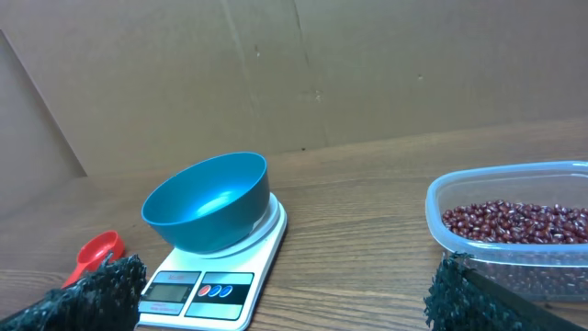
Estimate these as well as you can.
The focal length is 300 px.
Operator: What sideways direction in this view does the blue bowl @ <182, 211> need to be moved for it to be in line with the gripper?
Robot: right
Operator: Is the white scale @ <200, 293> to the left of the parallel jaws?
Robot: yep
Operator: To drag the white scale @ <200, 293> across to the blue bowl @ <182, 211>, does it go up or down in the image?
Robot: up
